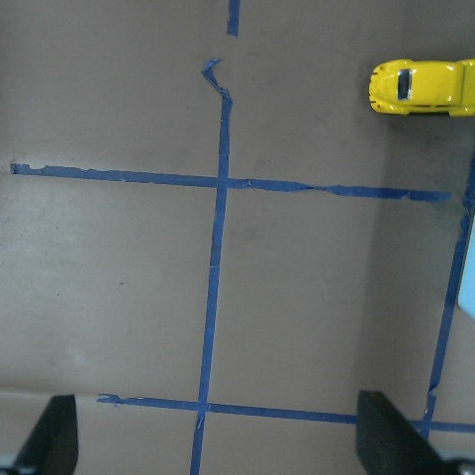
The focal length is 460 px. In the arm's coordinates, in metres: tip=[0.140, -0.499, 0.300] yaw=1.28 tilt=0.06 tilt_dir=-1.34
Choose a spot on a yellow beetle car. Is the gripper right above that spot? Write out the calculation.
Yellow beetle car: at (406, 86)
Where the gripper would land: (208, 258)
Offset right in the picture ≈ 0.169 m
Offset up in the picture ≈ 0.156 m
Picture right, in the arm's axes = (cos(yaw), sin(yaw)) = (cos(1.28), sin(1.28)) = (0.287, 0.958)
Picture up, in the arm's axes = (-sin(yaw), cos(yaw)) = (-0.958, 0.287)
Move = offset right × picture right + offset up × picture up = 0.169 × (0.287, 0.958) + 0.156 × (-0.958, 0.287) = (-0.101, 0.207) m
Target = tip + move = (0.140, -0.499) + (-0.101, 0.207) = (0.039, -0.292) m
Distance to move = √((-0.101)² + 0.207²) = 0.230 m
Lined up (within 0.02 m)? 0.230 ≥ 0.02, so no
